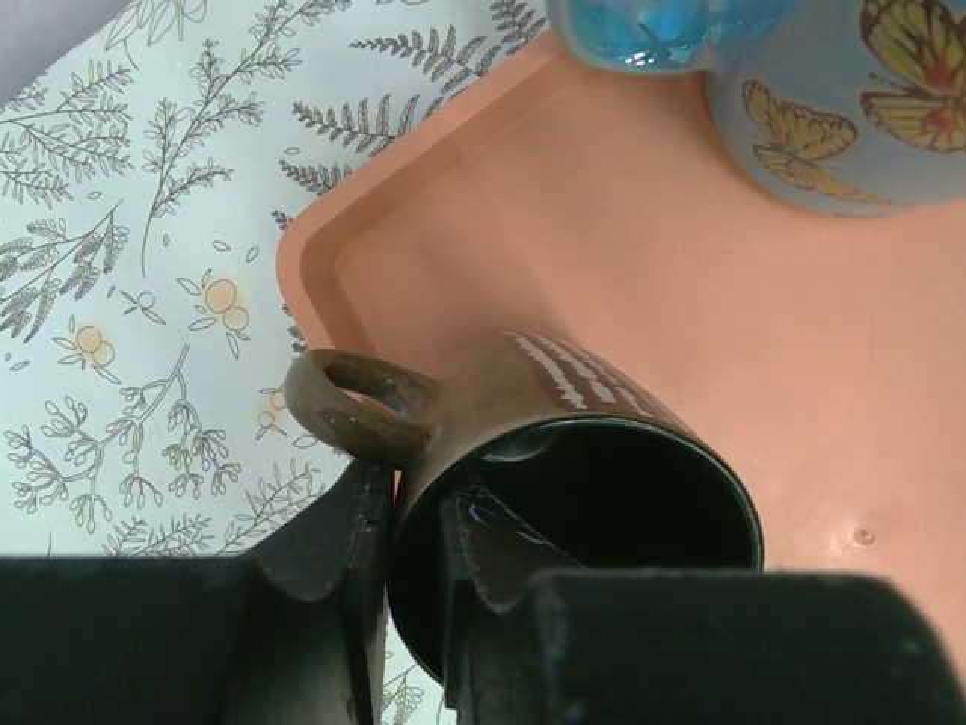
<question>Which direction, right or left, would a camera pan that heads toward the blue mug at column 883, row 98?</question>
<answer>right</answer>
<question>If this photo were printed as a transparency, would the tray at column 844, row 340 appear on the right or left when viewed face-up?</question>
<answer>right</answer>
